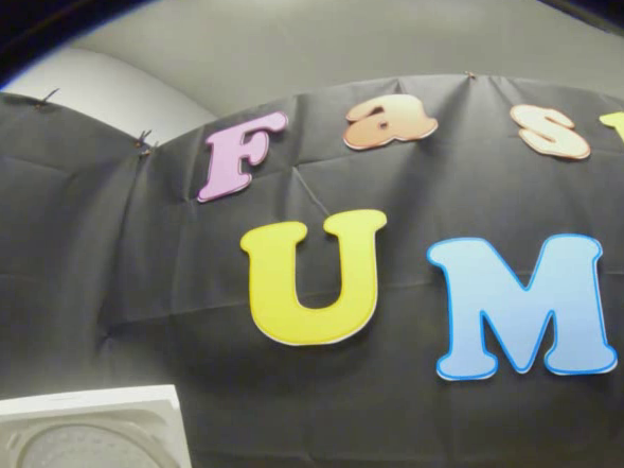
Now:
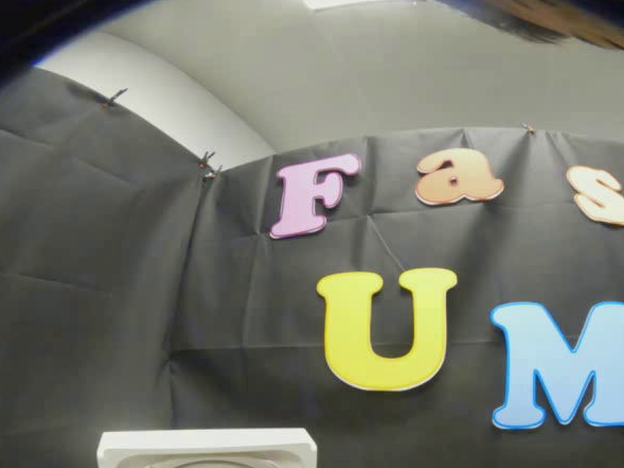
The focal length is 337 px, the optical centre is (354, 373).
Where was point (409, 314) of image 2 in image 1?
[336, 260]
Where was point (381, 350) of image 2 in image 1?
[308, 301]
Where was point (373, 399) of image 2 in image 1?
[306, 356]
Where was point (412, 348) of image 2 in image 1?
[341, 295]
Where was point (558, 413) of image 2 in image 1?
[514, 360]
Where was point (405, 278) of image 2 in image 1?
[330, 223]
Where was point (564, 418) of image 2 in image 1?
[521, 366]
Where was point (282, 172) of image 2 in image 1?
[211, 138]
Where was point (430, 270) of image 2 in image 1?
[357, 212]
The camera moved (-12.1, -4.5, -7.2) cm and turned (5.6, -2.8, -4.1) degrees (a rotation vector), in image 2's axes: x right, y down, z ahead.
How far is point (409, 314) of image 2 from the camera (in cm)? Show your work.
Match in image 1: (336, 260)
Lens distortion: too large to triangulate
Estimated depth ≈ 79.5 cm
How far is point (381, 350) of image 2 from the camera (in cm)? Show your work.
Match in image 1: (308, 301)
Lens distortion: too large to triangulate
Estimated depth ≈ 80.8 cm
